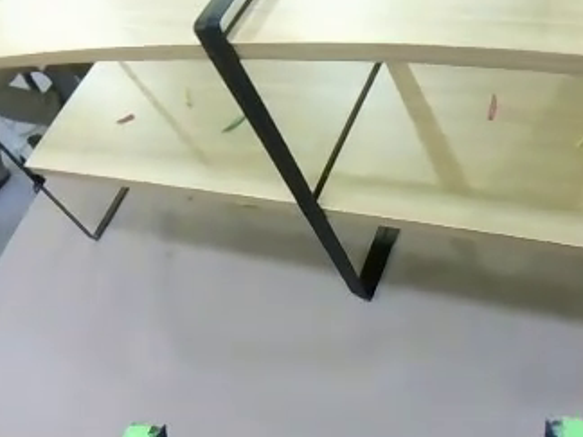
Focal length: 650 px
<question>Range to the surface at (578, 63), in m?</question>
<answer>About 0.302 m</answer>
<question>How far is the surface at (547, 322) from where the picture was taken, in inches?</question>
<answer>About 22.5 in</answer>
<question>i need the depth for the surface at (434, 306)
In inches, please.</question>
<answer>About 24.7 in</answer>
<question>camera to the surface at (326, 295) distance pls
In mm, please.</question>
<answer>About 682 mm</answer>
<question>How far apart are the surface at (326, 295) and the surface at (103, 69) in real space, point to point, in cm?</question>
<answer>About 42.1 cm</answer>
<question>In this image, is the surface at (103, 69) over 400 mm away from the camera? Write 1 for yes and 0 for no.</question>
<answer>1</answer>
